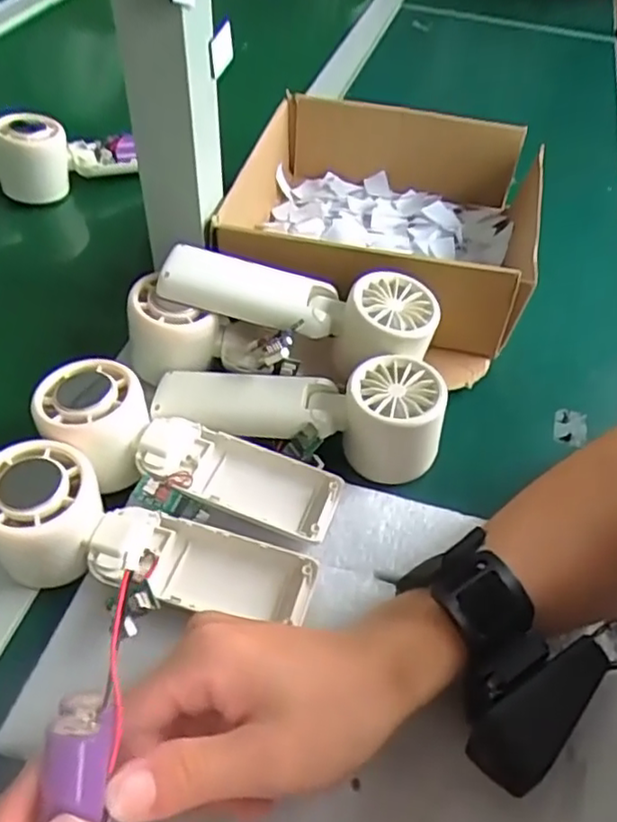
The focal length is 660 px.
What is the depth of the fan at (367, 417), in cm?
37.6
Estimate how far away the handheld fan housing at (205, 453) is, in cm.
35.3
